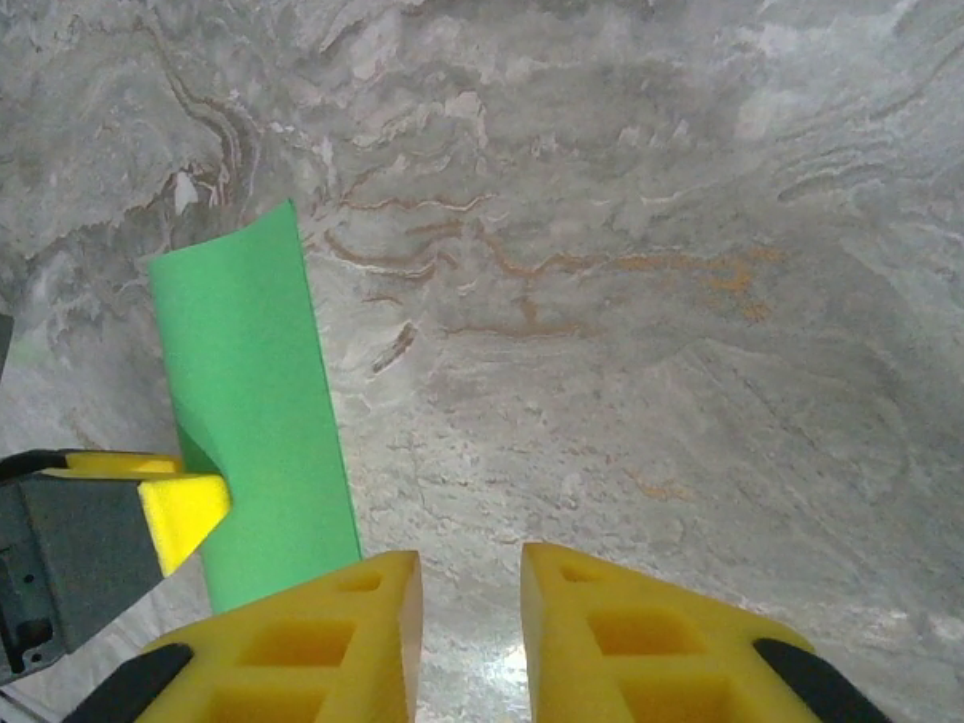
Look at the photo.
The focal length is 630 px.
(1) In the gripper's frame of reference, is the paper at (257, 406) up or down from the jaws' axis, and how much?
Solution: The gripper's vertical error to the paper at (257, 406), expressed in its own frame, is 56 mm down.
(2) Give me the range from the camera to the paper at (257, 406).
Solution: Seen from the camera, the paper at (257, 406) lies at a depth of 245 mm.
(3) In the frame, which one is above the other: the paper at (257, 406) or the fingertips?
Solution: The paper at (257, 406) appears above the fingertips in the frame.
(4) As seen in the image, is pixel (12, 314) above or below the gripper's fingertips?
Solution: In the image, pixel (12, 314) is above the gripper's fingertips.
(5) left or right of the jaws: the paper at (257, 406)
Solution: Horizontally, the paper at (257, 406) is offset from the gripper to the left.
